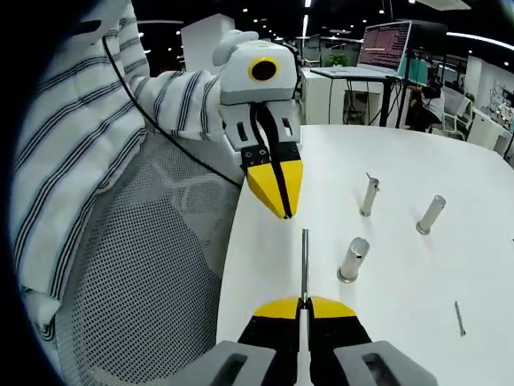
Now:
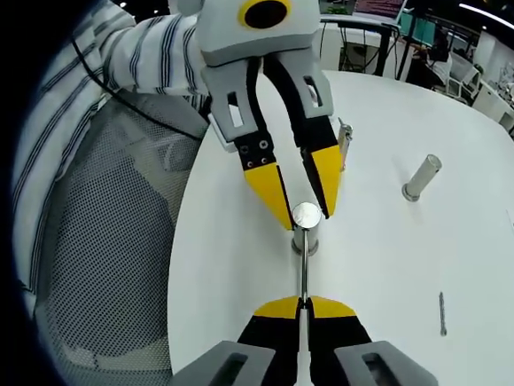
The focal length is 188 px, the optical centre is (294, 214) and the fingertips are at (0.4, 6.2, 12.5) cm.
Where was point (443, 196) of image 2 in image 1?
[449, 227]
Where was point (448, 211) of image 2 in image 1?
[455, 238]
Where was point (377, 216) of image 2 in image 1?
[399, 250]
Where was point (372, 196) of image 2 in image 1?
[394, 234]
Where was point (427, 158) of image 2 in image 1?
[435, 198]
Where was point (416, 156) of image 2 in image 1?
[424, 197]
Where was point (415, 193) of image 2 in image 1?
[427, 228]
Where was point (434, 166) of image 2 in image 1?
[440, 204]
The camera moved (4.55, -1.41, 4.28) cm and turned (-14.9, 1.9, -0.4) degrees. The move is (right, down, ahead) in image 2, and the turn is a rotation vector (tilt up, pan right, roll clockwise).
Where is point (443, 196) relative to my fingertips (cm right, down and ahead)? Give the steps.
Match in image 1: (449, 227)
Lens distortion: too large to triangulate
Depth ≈ 20.5 cm
Right of the camera ≈ 21.2 cm
Down from the camera ≈ -2.6 cm
From the fingertips = (right, down, depth) - fingertips = (21.2, -2.6, 20.5) - (0.4, 6.2, 12.5) = (20.8, -8.8, 8.0) cm
Between the fingers? no
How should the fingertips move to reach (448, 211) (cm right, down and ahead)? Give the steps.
Match in image 1: (455, 238)
Lens distortion: too large to triangulate
Depth ≈ 19.4 cm
Right of the camera ≈ 21.2 cm
Down from the camera ≈ -0.4 cm
From the fingertips = (right, down, depth) - fingertips = (21.2, -0.4, 19.4) - (0.4, 6.2, 12.5) = (20.8, -6.6, 6.9) cm
Between the fingers? no
